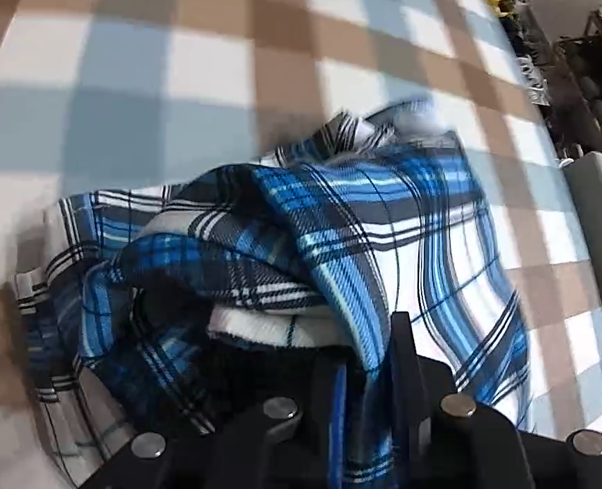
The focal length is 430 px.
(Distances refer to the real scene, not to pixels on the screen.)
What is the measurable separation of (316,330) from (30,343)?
136 mm

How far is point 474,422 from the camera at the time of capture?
72 millimetres

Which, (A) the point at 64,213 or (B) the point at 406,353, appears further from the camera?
(A) the point at 64,213

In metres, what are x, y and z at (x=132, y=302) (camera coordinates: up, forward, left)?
(-0.020, 0.135, 0.057)

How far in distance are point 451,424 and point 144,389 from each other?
4.21 inches

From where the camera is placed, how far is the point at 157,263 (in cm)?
11.7

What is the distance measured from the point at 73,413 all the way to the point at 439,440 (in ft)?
0.517

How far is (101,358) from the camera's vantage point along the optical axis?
13.8 cm

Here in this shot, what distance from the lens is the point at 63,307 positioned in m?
0.156

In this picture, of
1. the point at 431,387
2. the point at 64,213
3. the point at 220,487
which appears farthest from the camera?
the point at 64,213

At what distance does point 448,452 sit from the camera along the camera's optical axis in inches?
2.74

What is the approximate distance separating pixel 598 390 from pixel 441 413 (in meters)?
0.390

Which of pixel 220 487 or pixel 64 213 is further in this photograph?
pixel 64 213

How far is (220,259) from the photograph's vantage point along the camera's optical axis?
0.369ft

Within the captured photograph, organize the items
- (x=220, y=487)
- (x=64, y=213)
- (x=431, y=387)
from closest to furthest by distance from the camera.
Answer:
(x=220, y=487) → (x=431, y=387) → (x=64, y=213)

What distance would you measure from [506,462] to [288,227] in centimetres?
7.5

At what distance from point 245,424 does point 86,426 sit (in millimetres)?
123

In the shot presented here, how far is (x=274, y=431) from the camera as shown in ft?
0.247

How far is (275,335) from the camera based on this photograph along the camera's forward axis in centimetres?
11.1

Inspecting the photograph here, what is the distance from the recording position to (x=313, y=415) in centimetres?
8.2

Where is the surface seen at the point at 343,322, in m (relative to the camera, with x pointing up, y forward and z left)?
(-0.019, 0.103, -0.010)

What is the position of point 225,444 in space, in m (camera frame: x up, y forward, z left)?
(-0.036, 0.071, 0.015)
